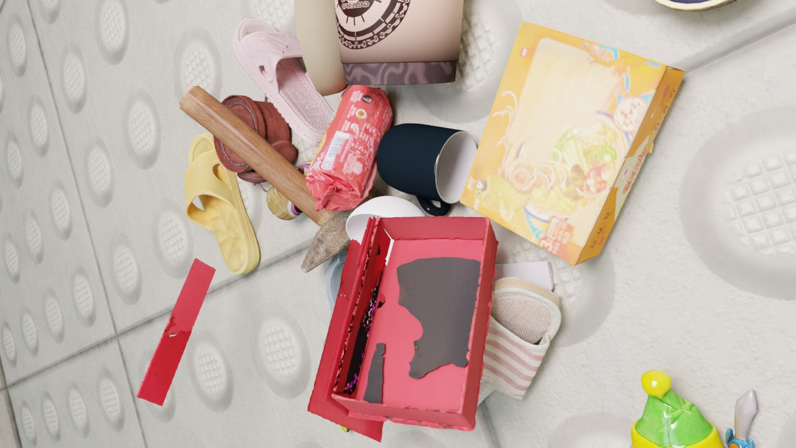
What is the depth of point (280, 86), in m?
0.773
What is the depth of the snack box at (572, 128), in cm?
56.7
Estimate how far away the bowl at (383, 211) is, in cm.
72.4
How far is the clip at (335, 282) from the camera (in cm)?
84.9
